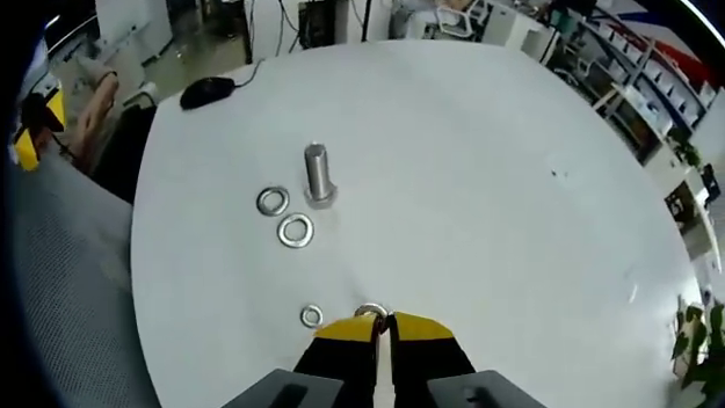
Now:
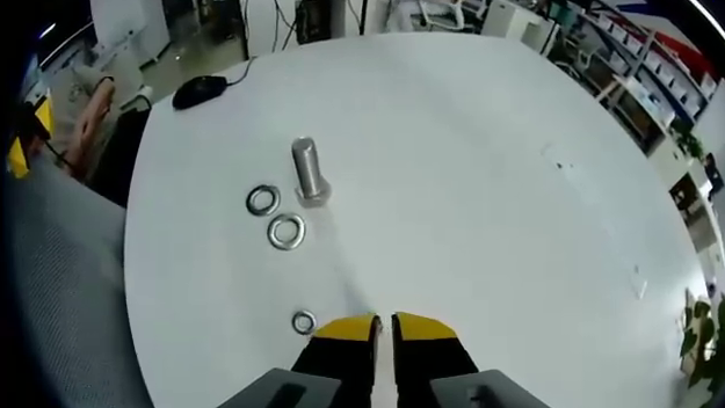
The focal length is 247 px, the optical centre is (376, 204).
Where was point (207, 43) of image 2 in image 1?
[208, 41]
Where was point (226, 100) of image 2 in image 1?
[234, 101]
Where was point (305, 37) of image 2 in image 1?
[308, 39]
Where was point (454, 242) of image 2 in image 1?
[452, 244]
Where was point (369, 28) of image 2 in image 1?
[372, 32]
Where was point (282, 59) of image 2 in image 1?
[290, 63]
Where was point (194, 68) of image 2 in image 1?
[198, 68]
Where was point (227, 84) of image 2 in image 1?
[235, 85]
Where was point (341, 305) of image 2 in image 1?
[347, 301]
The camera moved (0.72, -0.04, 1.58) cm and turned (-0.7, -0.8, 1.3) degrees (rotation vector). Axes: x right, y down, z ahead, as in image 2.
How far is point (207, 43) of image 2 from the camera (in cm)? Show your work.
In image 1: (208, 41)
Lens distortion: too large to triangulate
Depth by eye ≈ 227.4 cm
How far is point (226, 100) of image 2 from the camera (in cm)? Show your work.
In image 1: (234, 101)
Lens distortion: too large to triangulate
Depth by eye ≈ 31.4 cm
